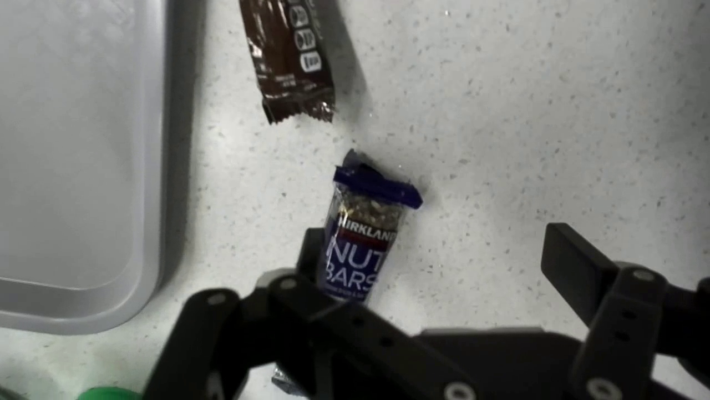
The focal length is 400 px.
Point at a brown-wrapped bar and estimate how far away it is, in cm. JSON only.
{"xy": [291, 61], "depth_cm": 17.0}
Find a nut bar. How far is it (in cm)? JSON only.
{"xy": [360, 245], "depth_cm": 20.3}
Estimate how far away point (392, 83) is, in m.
0.19
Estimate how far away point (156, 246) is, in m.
0.20
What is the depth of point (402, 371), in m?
0.07
